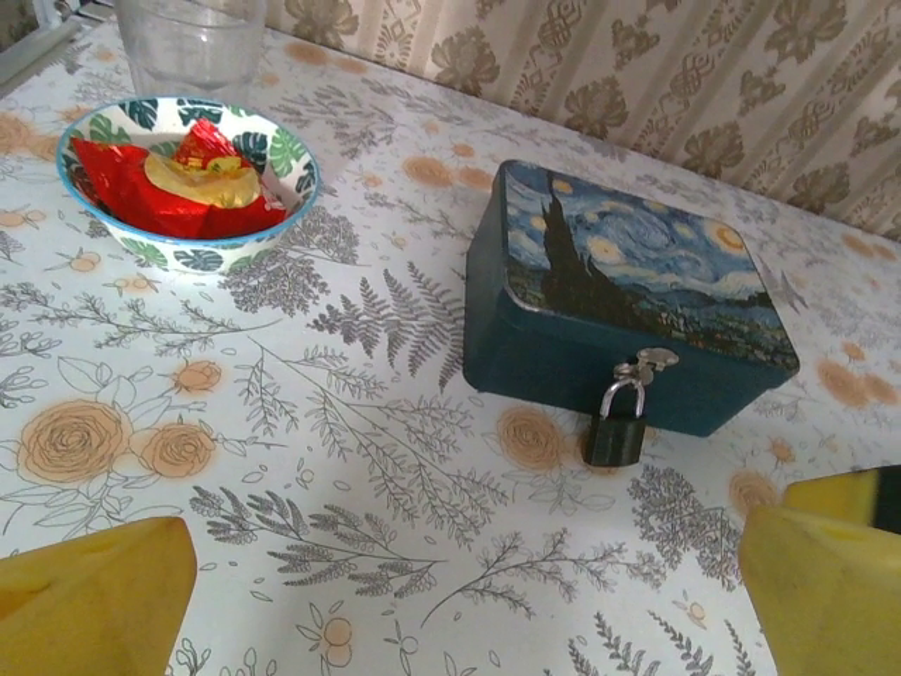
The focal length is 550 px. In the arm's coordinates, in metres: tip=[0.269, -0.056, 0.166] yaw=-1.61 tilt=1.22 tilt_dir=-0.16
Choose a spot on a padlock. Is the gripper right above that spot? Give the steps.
Padlock: at (614, 435)
Going straight down, the gripper lands: below the picture
Error right in the picture: about 0.126 m
Error up in the picture: about 0.121 m
Picture right, in the arm's axes = (cos(yaw), sin(yaw)) = (cos(-1.61), sin(-1.61)) = (-0.039, -0.999)
Picture up, in the arm's axes = (-sin(yaw), cos(yaw)) = (0.999, -0.039)
Move = error right * picture right + error up * picture up = 0.126 * (-0.039, -0.999) + 0.121 * (0.999, -0.039) = (0.116, -0.131) m
New position = tip + move = (0.269, -0.056) + (0.116, -0.131) = (0.385, -0.187) m
Distance to move = sqrt(0.116^2 + (-0.131)^2) = 0.175 m
Lined up (within 0.02 m)? 0.175 >= 0.02, so no
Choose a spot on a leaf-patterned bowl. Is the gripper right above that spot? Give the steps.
Leaf-patterned bowl: at (155, 123)
Going straight down, the gripper lands: below the picture
Error right in the picture: about -0.147 m
Error up in the picture: about 0.257 m
Picture right, in the arm's axes = (cos(yaw), sin(yaw)) = (cos(-1.61), sin(-1.61)) = (-0.039, -0.999)
Picture up, in the arm's axes = (-sin(yaw), cos(yaw)) = (0.999, -0.039)
Move = error right * picture right + error up * picture up = -0.147 * (-0.039, -0.999) + 0.257 * (0.999, -0.039) = (0.262, 0.137) m
New position = tip + move = (0.269, -0.056) + (0.262, 0.137) = (0.531, 0.081) m
Distance to move = sqrt(0.262^2 + 0.137^2) = 0.296 m
Lined up (within 0.02 m)? 0.296 >= 0.02, so no
